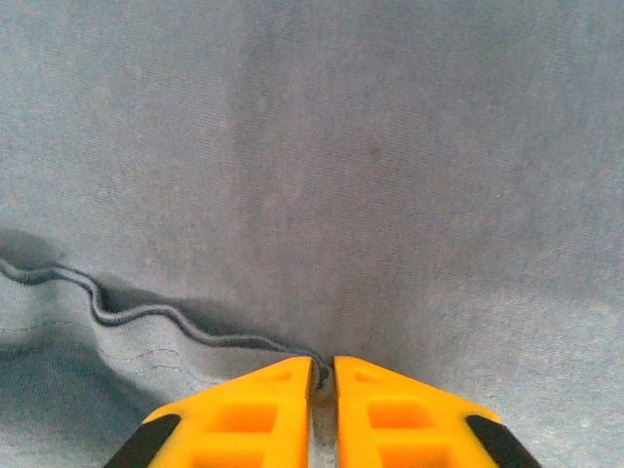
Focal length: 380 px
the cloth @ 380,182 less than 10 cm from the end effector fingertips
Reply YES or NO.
YES
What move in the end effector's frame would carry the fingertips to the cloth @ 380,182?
1.3 cm right; 4.6 cm up; 1.2 cm forward
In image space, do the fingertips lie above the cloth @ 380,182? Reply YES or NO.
NO
